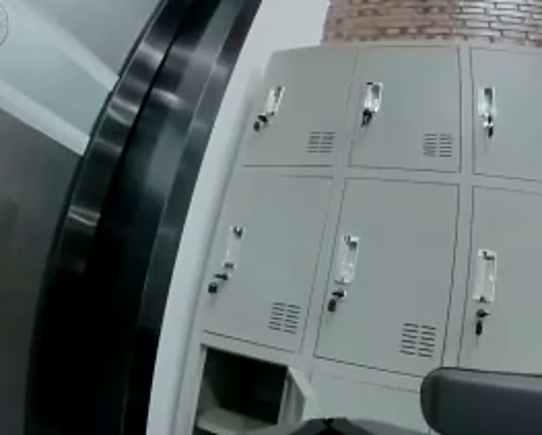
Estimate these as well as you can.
> Which one is closer up, the point at <351, 23> or the point at <295, 256>?
The point at <295, 256>, by the look of it.
> Of the point at <378, 415> and the point at <89, 186>, which is a longer way from the camera?
I think the point at <89, 186>.
> The point at <31, 283> or the point at <415, 58>: which one is nearer the camera?
The point at <31, 283> sits closer.
> Distance, the point at <378, 415> to the point at <89, 186>? A rough figure will do.
I get 82 cm.
> distance camera the point at <250, 293>
A rough figure will do.
Estimated at 71 cm.
> How far apart, point to point, are the point at <351, 23> and the point at <295, 256>? A rough figure will do.
approx 143 cm
